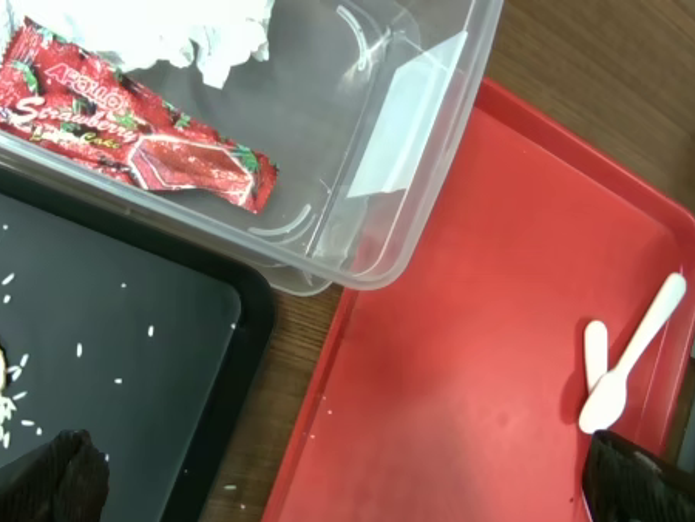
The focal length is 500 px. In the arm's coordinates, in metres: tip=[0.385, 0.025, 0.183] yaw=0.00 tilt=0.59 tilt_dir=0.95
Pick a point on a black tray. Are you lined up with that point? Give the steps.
Black tray: pixel (77, 249)
Going straight down, the gripper lands at: (215, 344)
Gap right in the picture ≈ -0.068 m
Gap up in the picture ≈ 0.049 m
Picture right, in the arm's axes = (cos(yaw), sin(yaw)) = (cos(0.00), sin(0.00)) = (1.000, 0.000)
Picture up, in the arm's axes = (-sin(yaw), cos(yaw)) = (0.000, 1.000)
Move = gap right × picture right + gap up × picture up = -0.068 × (1.000, 0.000) + 0.049 × (0.000, 1.000) = (-0.068, 0.049) m
New position = tip + move = (0.385, 0.025) + (-0.068, 0.049) = (0.317, 0.074) m
Length of the move = √((-0.068)² + 0.049²) = 0.084 m
Lined up (within 0.02 m)? 0.084 ≥ 0.02, so no
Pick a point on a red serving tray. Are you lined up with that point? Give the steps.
Red serving tray: pixel (434, 460)
Going straight down, the gripper lands at: (215, 344)
Gap right in the picture ≈ 0.142 m
Gap up in the picture ≈ -0.081 m
Picture right, in the arm's axes = (cos(yaw), sin(yaw)) = (cos(0.00), sin(0.00)) = (1.000, 0.000)
Picture up, in the arm's axes = (-sin(yaw), cos(yaw)) = (0.000, 1.000)
Move = gap right × picture right + gap up × picture up = 0.142 × (1.000, 0.000) + (-0.081) × (0.000, 1.000) = (0.142, -0.081) m
New position = tip + move = (0.385, 0.025) + (0.142, -0.081) = (0.527, -0.056) m
Length of the move = √(0.142² + (-0.081)²) = 0.163 m
Lined up (within 0.02 m)? 0.163 ≥ 0.02, so no
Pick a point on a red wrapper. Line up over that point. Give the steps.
Red wrapper: pixel (61, 101)
Going straight down, the gripper lands at: (215, 344)
Gap right in the picture ≈ -0.075 m
Gap up in the picture ≈ 0.118 m
Picture right, in the arm's axes = (cos(yaw), sin(yaw)) = (cos(0.00), sin(0.00)) = (1.000, 0.000)
Picture up, in the arm's axes = (-sin(yaw), cos(yaw)) = (0.000, 1.000)
Move = gap right × picture right + gap up × picture up = -0.075 × (1.000, 0.000) + 0.118 × (0.000, 1.000) = (-0.075, 0.118) m
New position = tip + move = (0.385, 0.025) + (-0.075, 0.118) = (0.310, 0.143) m
Length of the move = √((-0.075)² + 0.118²) = 0.140 m
Lined up already (within 0.02 m)? 0.140 ≥ 0.02, so no
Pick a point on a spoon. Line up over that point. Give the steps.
Spoon: pixel (603, 408)
Going straight down, the gripper lands at: (215, 344)
Gap right in the picture ≈ 0.276 m
Gap up in the picture ≈ -0.054 m
Picture right, in the arm's axes = (cos(yaw), sin(yaw)) = (cos(0.00), sin(0.00)) = (1.000, 0.000)
Picture up, in the arm's axes = (-sin(yaw), cos(yaw)) = (0.000, 1.000)
Move = gap right × picture right + gap up × picture up = 0.276 × (1.000, 0.000) + (-0.054) × (0.000, 1.000) = (0.276, -0.054) m
New position = tip + move = (0.385, 0.025) + (0.276, -0.054) = (0.661, -0.029) m
Length of the move = √(0.276² + (-0.054)²) = 0.281 m
Lined up already (within 0.02 m)? 0.281 ≥ 0.02, so no
